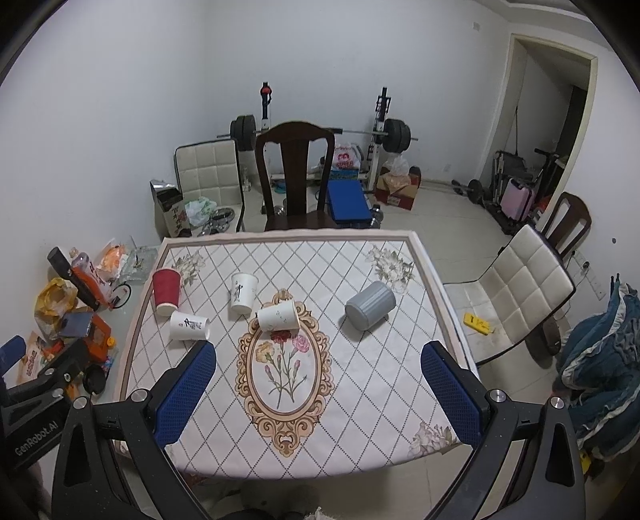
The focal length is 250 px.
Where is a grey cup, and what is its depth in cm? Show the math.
Location: (370, 305)
Edges: (360, 292), (380, 319)
Size in the image = sqrt((380 - 360)^2 + (319 - 292)^2) = 34 px
Physical size: about 7.8 cm
Distance = focal length * physical size / size in the image = 250 * 7.8 / 34 = 57.4 cm
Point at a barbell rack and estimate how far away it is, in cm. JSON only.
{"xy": [385, 134], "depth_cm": 179.7}
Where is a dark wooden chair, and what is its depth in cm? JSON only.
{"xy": [296, 176], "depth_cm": 124.8}
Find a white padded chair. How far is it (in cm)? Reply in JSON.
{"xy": [524, 288], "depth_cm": 78.6}
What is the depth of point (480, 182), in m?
2.45
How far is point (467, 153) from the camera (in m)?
2.25
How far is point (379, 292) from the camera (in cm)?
55.3
